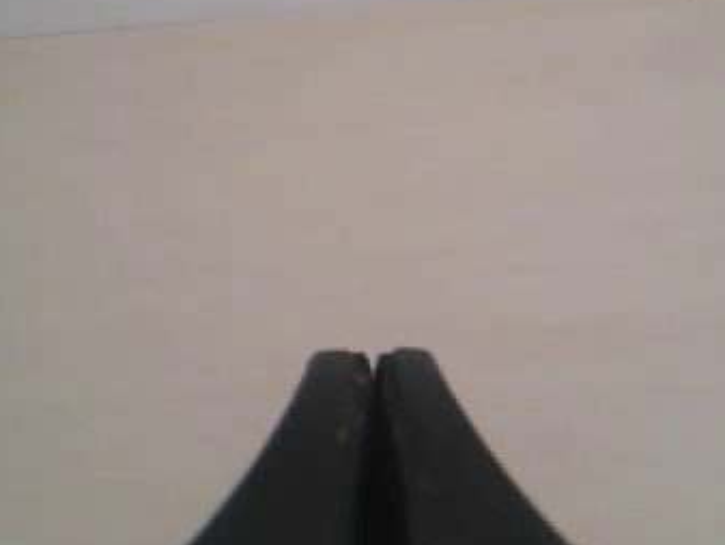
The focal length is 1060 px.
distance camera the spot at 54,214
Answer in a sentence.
Measured from the camera, the spot at 54,214 is 47.4 cm away.
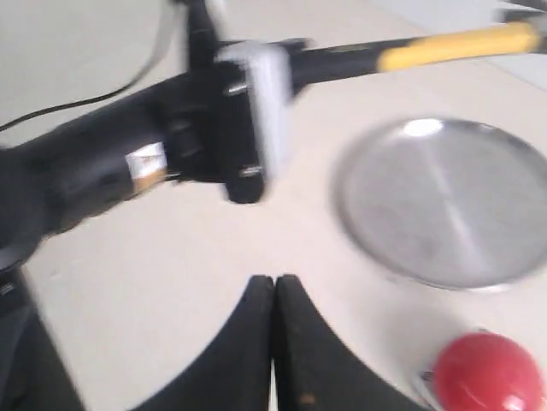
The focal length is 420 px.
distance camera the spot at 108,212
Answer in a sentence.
Measured from the camera, the spot at 108,212 is 56.0 cm away.
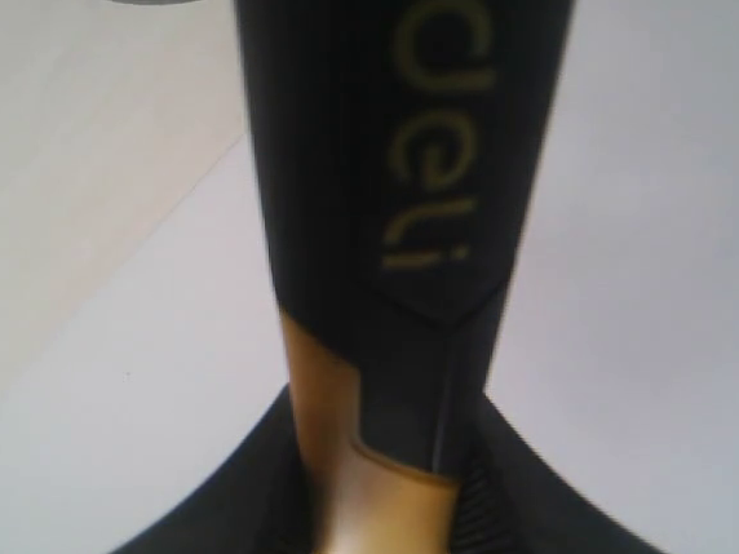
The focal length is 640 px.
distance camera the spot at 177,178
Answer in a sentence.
Measured from the camera, the spot at 177,178 is 50.8 cm away.
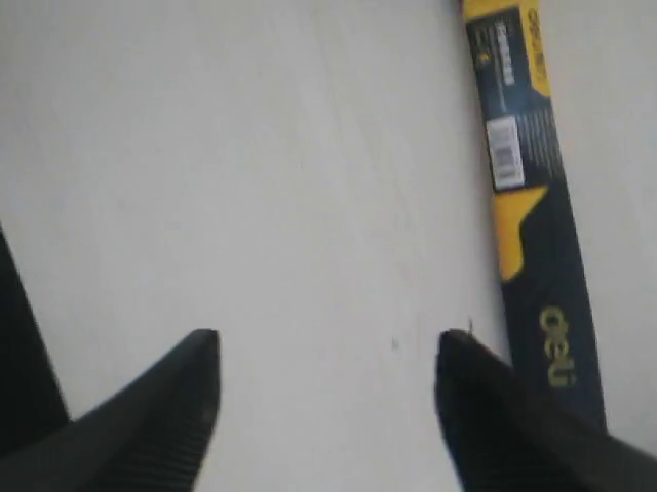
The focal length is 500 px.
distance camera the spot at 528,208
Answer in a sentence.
Measured from the camera, the spot at 528,208 is 19.7 cm away.
